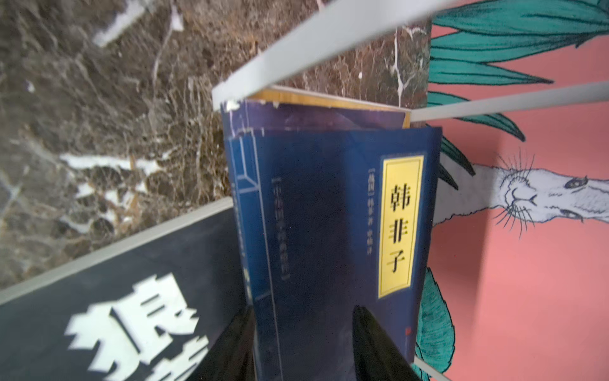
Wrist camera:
[request] Moving the yellow label at pixel (402, 170) away from the photo's centre by pulling: which side is the puller on, left or right?
[reply] right
[request] If a portrait-mode effect kept the foreground crisp and blurred the background, which of the thin white metal rod at pixel (350, 21) or the yellow label at pixel (402, 170) would end up sharper?
[reply] the thin white metal rod
[request] To slide the yellow label at pixel (402, 170) away from the centre of the photo, which side of it should I push, left or right?
[reply] left
